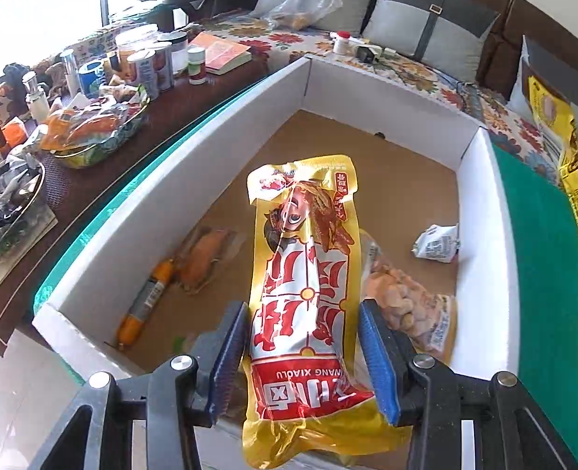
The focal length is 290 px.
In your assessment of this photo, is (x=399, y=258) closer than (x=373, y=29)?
Yes

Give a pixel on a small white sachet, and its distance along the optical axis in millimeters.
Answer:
(438, 243), 298 millimeters

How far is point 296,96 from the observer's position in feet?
1.383

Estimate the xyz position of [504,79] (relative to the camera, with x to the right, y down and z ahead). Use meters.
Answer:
(1.032, -0.759, 0.955)

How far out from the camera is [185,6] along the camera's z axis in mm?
968

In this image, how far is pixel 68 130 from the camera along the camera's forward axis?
39.0 cm

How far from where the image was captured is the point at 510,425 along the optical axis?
4.4 cm

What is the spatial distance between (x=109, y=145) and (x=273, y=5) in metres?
1.143

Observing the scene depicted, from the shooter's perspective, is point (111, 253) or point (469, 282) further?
point (469, 282)

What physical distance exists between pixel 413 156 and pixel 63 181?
63.0 cm

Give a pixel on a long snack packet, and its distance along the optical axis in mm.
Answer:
(304, 305), 107 mm

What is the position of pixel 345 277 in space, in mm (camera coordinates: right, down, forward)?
(24, 18, 119)

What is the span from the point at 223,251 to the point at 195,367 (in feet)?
0.713

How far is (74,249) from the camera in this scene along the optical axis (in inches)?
10.67

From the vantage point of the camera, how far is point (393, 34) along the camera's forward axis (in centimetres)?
98.3

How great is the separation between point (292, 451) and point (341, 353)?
0.144 ft

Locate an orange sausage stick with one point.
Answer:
(149,300)

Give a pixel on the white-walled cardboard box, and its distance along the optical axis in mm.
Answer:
[482, 239], 265 mm

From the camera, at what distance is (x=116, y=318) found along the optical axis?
0.219 m

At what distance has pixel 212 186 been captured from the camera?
31.2cm

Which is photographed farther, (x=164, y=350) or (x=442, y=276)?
(x=442, y=276)
